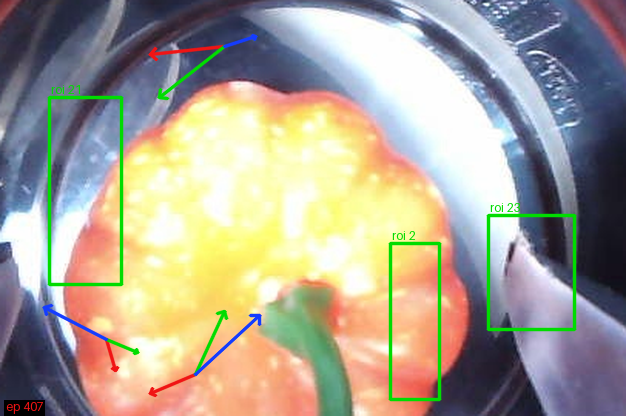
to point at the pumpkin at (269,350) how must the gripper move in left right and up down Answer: 1 millimeter right; 4 millimeters down.
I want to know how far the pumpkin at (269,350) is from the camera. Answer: About 116 millimeters.
